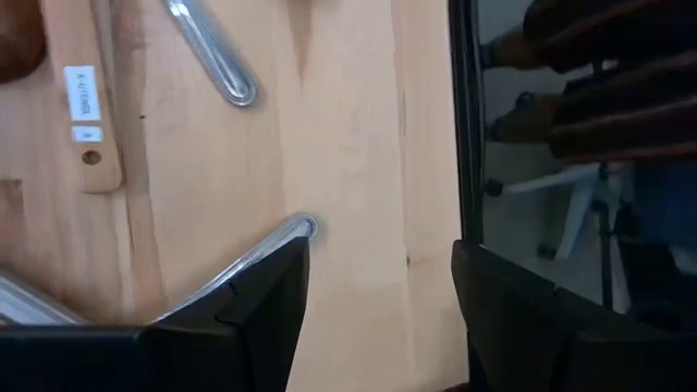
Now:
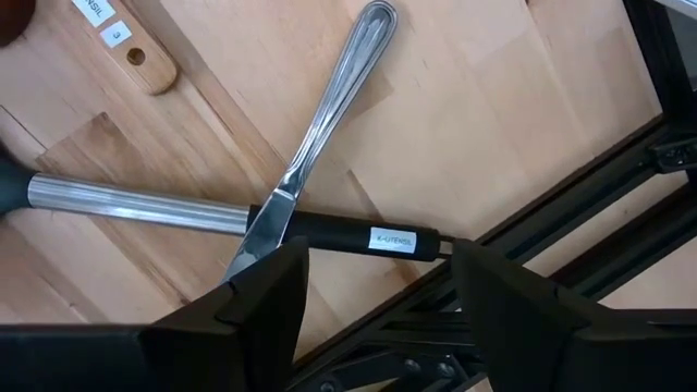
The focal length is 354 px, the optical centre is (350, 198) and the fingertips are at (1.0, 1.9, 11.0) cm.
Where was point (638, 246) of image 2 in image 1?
out of view
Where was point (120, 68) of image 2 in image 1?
[69, 158]
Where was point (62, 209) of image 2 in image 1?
out of view
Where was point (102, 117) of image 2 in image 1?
[15, 183]
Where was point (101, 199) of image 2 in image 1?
out of view
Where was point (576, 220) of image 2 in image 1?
out of view
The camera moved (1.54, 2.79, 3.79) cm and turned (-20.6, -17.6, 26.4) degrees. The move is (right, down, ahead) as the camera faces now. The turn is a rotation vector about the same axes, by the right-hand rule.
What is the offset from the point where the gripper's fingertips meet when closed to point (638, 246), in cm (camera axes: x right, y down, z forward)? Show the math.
Match in image 1: out of view, so can't triangulate
Depth by eye ≈ 21.3 cm
Right of the camera ≈ 17.6 cm
Down from the camera ≈ 2.9 cm
From the fingertips = (right, down, depth) - fingertips = (17.6, 2.9, 21.3) - (1.0, 1.9, 11.0) = (16.6, 1.0, 10.3) cm
Between the fingers? no
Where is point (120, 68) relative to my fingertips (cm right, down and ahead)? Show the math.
Match in image 1: (69, 158)
Lens distortion: small
Without the rotation = (69, 158) rotated by (20.6, 17.6, -26.4) degrees = (189, 137)
Parallax in x = 189 - 120 = 69 px
Pixels from centre = 189 - 350 = -161 px
Depth = (focal length × move right - pixels from centre × move ahead) / parallax = (354 × 1.54 - (-161) × 3.79) / 69 = (545.16 - (-610.19)) / 69 = 1155.35 / 69 = 16.7 cm
Right of the camera ≈ -11.0 cm
Down from the camera ≈ -6.3 cm
From the fingertips = (right, down, depth) - fingertips = (-11.0, -6.3, 16.7) - (1.0, 1.9, 11.0) = (-12.0, -8.2, 5.7) cm
Between the fingers? no
